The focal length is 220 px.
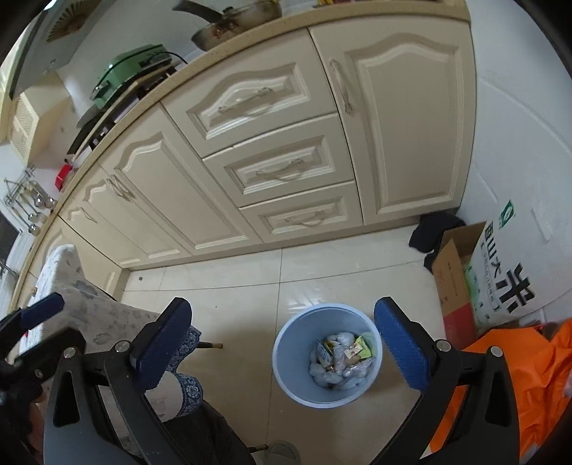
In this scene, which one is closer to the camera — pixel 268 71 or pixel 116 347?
pixel 116 347

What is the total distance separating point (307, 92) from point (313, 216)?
44.0 centimetres

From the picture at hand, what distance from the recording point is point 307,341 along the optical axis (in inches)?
22.72

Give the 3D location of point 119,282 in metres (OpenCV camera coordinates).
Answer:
(-1.177, 0.349, 1.260)

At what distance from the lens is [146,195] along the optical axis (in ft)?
2.371

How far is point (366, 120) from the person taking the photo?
46.5cm

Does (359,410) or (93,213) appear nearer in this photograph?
(359,410)

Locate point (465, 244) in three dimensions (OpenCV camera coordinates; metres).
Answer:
(0.596, 0.031, 0.528)

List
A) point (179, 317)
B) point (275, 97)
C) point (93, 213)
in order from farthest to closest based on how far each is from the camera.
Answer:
point (93, 213), point (275, 97), point (179, 317)

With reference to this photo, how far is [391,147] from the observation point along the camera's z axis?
0.518m

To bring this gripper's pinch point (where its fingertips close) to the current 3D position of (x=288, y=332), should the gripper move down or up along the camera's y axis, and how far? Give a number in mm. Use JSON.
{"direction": "down", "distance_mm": 199}

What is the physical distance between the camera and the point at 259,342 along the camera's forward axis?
2.519ft

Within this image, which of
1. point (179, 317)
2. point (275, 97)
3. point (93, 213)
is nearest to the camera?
point (179, 317)

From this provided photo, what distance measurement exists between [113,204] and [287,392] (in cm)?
97.1

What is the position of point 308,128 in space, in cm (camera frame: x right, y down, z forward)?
(6.8, -26.5, 50.5)

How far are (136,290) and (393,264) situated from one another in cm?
152.2

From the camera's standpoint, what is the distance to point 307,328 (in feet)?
1.813

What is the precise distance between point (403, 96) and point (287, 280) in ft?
2.508

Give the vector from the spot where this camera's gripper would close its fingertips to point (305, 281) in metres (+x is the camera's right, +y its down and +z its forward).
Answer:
(0.094, 0.148, 0.725)

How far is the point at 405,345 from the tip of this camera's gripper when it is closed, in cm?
7.6

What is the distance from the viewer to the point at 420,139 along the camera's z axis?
477 mm

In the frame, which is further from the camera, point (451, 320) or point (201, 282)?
point (201, 282)

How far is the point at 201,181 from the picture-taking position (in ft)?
2.179

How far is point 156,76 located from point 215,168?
0.473 meters

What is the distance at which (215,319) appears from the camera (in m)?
0.900

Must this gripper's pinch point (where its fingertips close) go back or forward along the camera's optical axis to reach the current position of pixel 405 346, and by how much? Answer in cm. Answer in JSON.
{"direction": "back", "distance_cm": 5.5}

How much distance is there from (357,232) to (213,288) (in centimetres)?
70.8
